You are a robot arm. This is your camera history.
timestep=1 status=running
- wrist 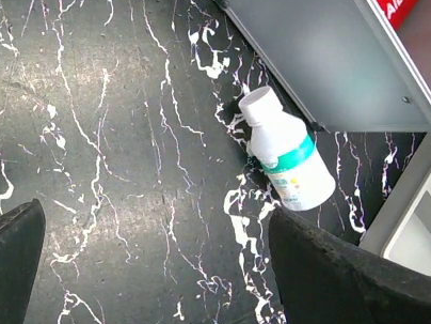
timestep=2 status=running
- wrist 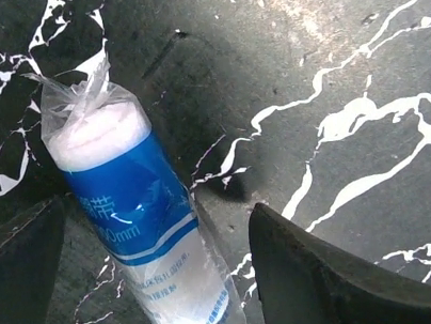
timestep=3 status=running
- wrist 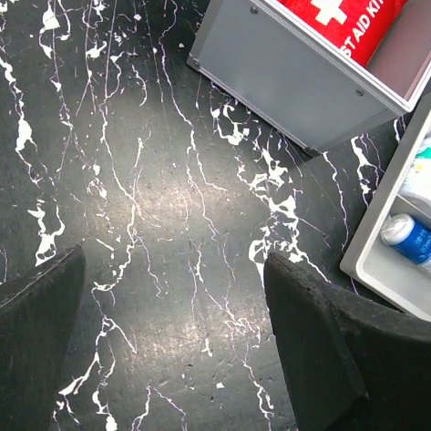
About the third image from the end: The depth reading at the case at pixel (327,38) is 28.0 cm.
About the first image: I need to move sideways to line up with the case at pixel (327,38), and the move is 11.4 cm to the right.
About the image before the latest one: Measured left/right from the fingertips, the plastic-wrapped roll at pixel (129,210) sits 0.6 cm to the left.
